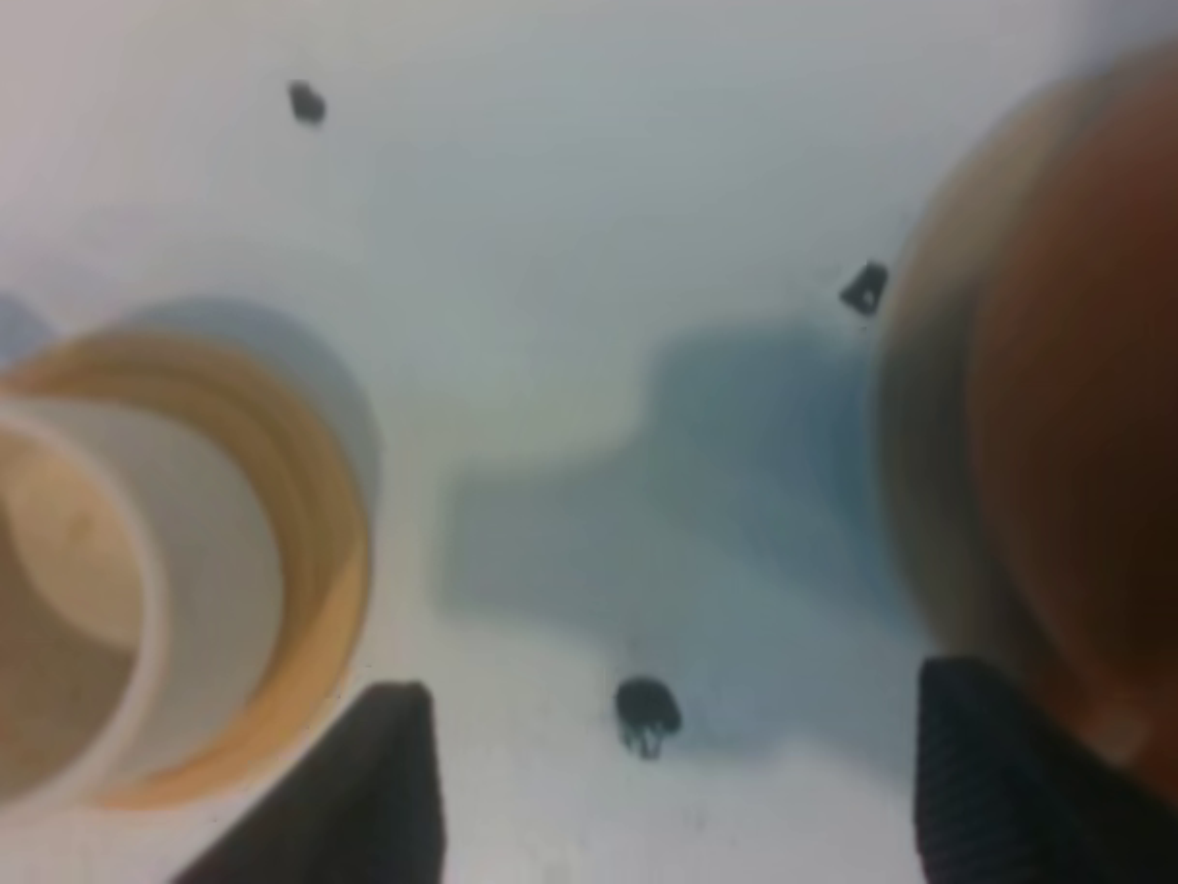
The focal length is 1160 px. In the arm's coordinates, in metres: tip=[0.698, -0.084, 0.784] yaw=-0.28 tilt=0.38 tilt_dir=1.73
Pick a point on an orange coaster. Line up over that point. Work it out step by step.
Orange coaster: pixel (200, 382)
Spot straight below the gripper: (704, 626)
Error right in the picture ≈ -0.076 m
Error up in the picture ≈ 0.035 m
Picture right, in the arm's axes = (cos(yaw), sin(yaw)) = (cos(-0.28), sin(-0.28)) = (0.961, -0.276)
Picture up, in the arm's axes = (-sin(yaw), cos(yaw)) = (0.276, 0.961)
Move = error right × picture right + error up × picture up = -0.076 × (0.961, -0.276) + 0.035 × (0.276, 0.961) = (-0.063, 0.055) m
Target = tip + move = (0.698, -0.084) + (-0.063, 0.055) = (0.635, -0.029) m
Length of the move = √((-0.063)² + 0.055²) = 0.084 m
Lined up to begin with (within 0.02 m)? 0.084 ≥ 0.02, so no
